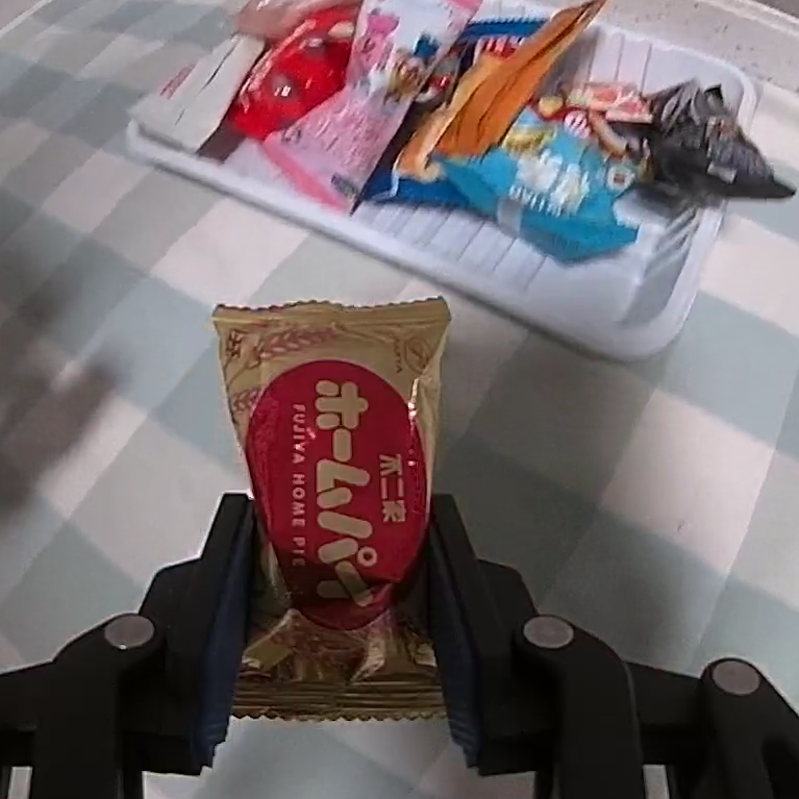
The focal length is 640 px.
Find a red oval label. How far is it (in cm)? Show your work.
Pixel: (335, 464)
Opposite edges: (311, 361), (373, 617)
Span in the image = sqrt((373 - 311)^2 + (617 - 361)^2) = 263 px
True span: about 4.5 cm
Depth = focal length * true span / span in the image = 640 * 4.5 / 263 = 11.0 cm
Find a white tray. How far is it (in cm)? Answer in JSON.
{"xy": [625, 303], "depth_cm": 22.1}
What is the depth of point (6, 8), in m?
0.495
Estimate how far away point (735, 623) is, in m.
0.158
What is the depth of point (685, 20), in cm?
26.3
